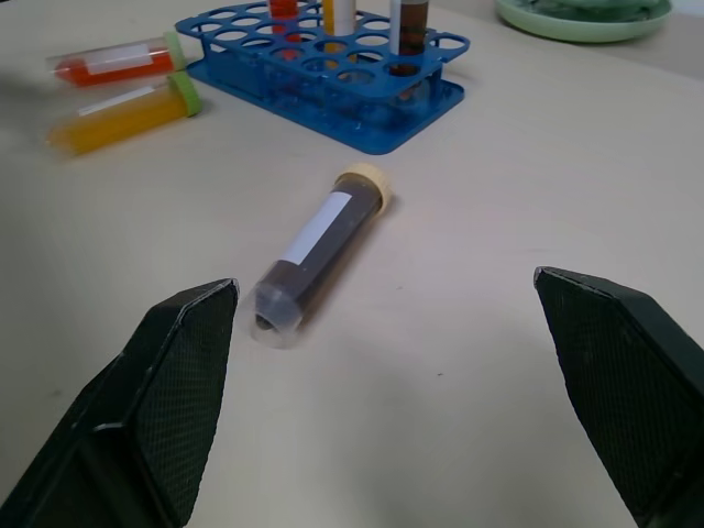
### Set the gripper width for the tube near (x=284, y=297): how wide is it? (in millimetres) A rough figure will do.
25 mm.

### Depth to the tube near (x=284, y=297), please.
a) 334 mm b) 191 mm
b)

